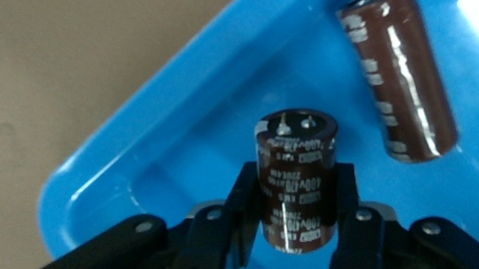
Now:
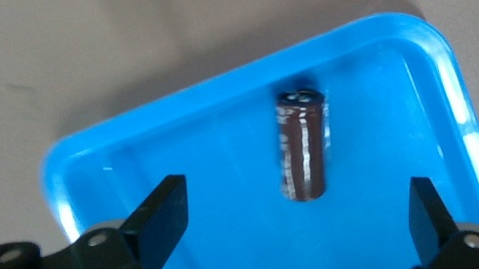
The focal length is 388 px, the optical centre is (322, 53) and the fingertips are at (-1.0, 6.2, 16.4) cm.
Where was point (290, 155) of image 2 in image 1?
[388, 90]
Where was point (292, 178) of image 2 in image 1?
[401, 127]
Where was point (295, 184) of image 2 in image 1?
[408, 135]
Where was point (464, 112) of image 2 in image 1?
out of view
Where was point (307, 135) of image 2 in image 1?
[404, 46]
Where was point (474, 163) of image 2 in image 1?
out of view
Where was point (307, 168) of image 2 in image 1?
[418, 101]
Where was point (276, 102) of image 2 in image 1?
[342, 14]
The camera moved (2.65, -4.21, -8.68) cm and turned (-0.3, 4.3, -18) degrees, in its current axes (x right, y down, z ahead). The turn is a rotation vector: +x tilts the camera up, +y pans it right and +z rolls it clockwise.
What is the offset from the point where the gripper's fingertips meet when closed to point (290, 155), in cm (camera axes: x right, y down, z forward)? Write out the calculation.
Match in image 1: (388, 90)
Lens distortion: small
Without the rotation = (388, 90) rotated by (0.3, -4.3, 18) degrees = (345, 102)
Disparity in x = 345 - 290 = 55 px
Pixels from centre = 345 - 322 = 23 px
Depth = (focal length * move right - pixels from centre * move ahead) / disparity = (388 * 2.65 - 23 * (-8.68)) / 55 = (1028.2 - (-199.64)) / 55 = 1227.84 / 55 = 22.3 cm
Right of the camera = (x - centre x) * depth / focal length = (290 - 322) * 22.3 / 388 = -1.8 cm
Down from the camera = (y - centre y) * depth / focal length = (155 - 53) * 22.3 / 388 = 5.9 cm
Offset = (right, down, depth) - fingertips = (-1.8, 5.9, 22.3) - (-1.0, 6.2, 16.4) = (-0.8, -0.3, 5.9) cm
Would closing now pinch that exact spot? no
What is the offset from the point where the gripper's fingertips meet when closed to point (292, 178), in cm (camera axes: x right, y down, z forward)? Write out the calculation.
Match in image 1: (401, 127)
Lens distortion: small
Without the rotation = (401, 127) rotated by (0.3, -4.3, 18) degrees = (345, 140)
Disparity in x = 345 - 292 = 53 px
Pixels from centre = 345 - 322 = 23 px
Depth = (focal length * move right - pixels from centre * move ahead) / disparity = (388 * 2.65 - 23 * (-8.68)) / 53 = (1028.2 - (-199.64)) / 53 = 1227.84 / 53 = 23.2 cm
Right of the camera = (x - centre x) * depth / focal length = (292 - 322) * 23.2 / 388 = -1.8 cm
Down from the camera = (y - centre y) * depth / focal length = (178 - 53) * 23.2 / 388 = 7.5 cm
Offset = (right, down, depth) - fingertips = (-1.8, 7.5, 23.2) - (-1.0, 6.2, 16.4) = (-0.8, 1.3, 6.8) cm
Would closing now pinch that exact spot? no
